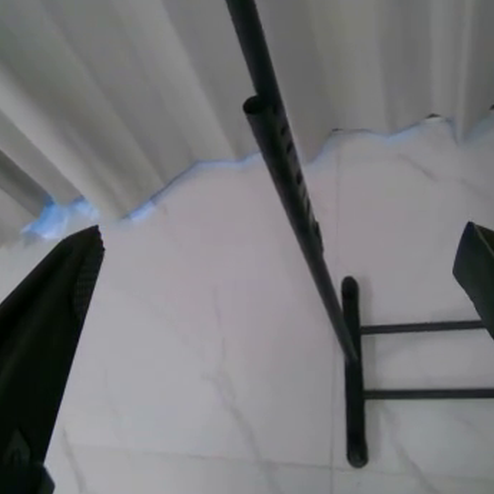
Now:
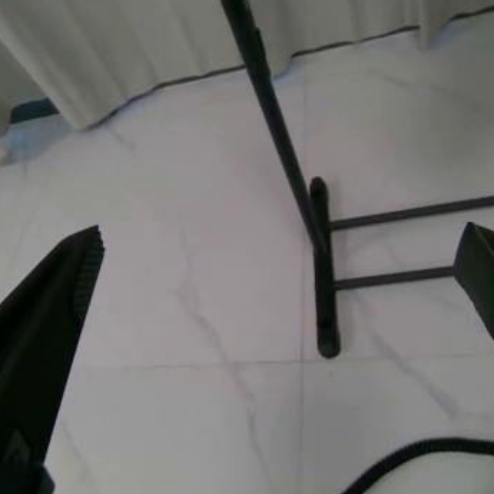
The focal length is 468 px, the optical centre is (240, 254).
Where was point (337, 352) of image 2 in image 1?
[364, 463]
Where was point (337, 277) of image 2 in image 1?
[366, 386]
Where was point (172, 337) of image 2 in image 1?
[208, 427]
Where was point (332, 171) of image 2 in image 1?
[363, 268]
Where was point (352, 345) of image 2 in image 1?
[379, 457]
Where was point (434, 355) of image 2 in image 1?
[456, 477]
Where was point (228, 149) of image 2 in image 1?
[261, 230]
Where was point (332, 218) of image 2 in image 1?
[363, 322]
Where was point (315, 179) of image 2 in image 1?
[347, 279]
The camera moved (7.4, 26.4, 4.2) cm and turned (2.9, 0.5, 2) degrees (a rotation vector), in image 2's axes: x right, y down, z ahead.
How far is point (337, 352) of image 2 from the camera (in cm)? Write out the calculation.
Same point in image 1: (364, 463)
Lens distortion: small
Corrected for the turn = (364, 463) rotated by (-2.9, -0.5, -2) degrees = (370, 487)
Parallax in y = 487 - 352 = 135 px
Pixels from centre = 487 - 254 = 233 px
Depth = (focal length · move down - pixels from centre · move ahead) / parallax = (468 · 26.4 - 233 · 4.2) / 135 = (12355.2 - 978.6) / 135 = 11376.6 / 135 = 84.3 cm
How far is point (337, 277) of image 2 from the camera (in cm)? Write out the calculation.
Same point in image 1: (366, 386)
Lens distortion: small
Corrected for the turn = (366, 386) rotated by (-2.9, -0.5, -2) degrees = (369, 407)
Parallax in y = 407 - 277 = 130 px
Pixels from centre = 407 - 254 = 153 px
Depth = (focal length · move down - pixels from centre · move ahead) / parallax = (468 · 26.4 - 153 · 4.2) / 130 = (12355.2 - 642.6) / 130 = 11712.6 / 130 = 90.1 cm
